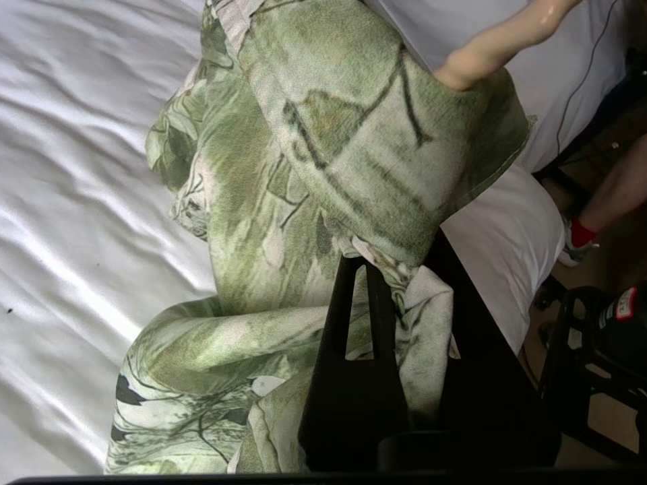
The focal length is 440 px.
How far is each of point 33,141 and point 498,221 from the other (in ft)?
1.576

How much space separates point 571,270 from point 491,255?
1.046 m

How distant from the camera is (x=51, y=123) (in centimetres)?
38.3

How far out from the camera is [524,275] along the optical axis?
515mm

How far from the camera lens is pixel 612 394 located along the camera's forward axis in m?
0.448

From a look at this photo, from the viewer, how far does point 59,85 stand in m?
0.403

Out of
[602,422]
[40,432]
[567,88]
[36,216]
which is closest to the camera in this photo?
[40,432]

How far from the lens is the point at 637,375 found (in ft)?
1.457

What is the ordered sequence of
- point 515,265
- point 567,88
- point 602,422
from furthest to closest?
point 567,88, point 515,265, point 602,422

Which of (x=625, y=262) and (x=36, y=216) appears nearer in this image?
(x=36, y=216)

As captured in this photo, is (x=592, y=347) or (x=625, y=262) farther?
(x=625, y=262)

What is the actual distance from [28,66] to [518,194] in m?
0.550

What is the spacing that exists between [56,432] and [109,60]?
1.106ft

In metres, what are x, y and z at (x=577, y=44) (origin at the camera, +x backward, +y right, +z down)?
(-0.965, 0.588, -0.459)

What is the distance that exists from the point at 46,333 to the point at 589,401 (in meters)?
0.497

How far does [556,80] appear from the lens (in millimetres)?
993

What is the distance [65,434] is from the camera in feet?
0.900

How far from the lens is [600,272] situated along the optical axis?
139.0 cm

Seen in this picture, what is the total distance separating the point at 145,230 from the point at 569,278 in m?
1.349

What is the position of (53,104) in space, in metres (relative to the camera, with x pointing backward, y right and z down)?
(-0.393, -0.233, -0.119)

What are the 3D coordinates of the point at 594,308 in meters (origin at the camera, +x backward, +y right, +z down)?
(-0.489, 0.321, 0.079)

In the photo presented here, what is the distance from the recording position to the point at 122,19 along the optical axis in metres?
0.467

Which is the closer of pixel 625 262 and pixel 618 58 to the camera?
pixel 618 58
